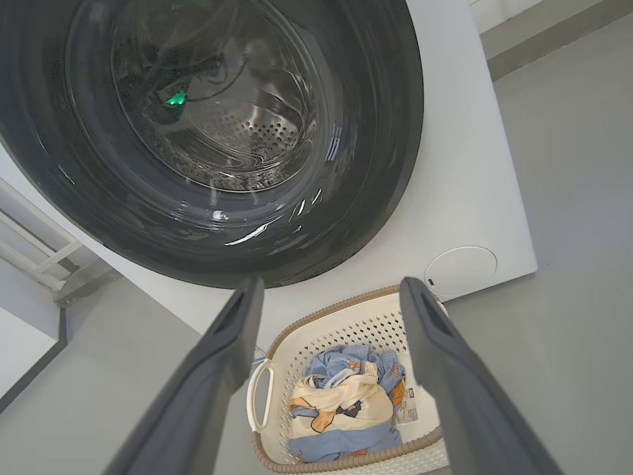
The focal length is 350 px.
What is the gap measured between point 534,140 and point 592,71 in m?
0.260

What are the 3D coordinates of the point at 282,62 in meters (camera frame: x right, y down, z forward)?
(-0.035, -0.184, 0.353)

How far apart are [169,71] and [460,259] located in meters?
0.438

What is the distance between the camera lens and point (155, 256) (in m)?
0.457

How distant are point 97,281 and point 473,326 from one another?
1620mm

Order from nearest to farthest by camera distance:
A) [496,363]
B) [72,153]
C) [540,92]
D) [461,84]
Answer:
[461,84] < [72,153] < [496,363] < [540,92]

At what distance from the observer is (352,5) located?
26.4 cm

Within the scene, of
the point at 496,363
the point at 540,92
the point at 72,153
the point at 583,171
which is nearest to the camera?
the point at 72,153

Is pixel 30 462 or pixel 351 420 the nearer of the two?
pixel 351 420

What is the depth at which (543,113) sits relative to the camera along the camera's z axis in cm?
75.2

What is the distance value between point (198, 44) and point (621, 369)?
1.907ft

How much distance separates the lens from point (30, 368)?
132.7 centimetres

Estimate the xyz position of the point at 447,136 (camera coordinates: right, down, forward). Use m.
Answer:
(0.142, -0.109, 0.368)

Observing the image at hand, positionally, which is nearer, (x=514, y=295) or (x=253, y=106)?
(x=253, y=106)

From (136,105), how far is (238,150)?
0.415 ft

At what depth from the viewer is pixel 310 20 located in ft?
0.954

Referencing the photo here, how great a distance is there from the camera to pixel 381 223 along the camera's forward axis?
15.62 inches

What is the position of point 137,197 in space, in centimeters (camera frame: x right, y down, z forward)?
(-22.7, -5.1, 43.4)

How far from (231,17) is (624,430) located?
56.9 cm

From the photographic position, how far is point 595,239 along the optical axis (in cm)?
48.9

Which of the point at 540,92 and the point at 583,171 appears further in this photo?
the point at 540,92

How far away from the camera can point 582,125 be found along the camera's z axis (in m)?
0.662

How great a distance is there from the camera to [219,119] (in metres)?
0.410
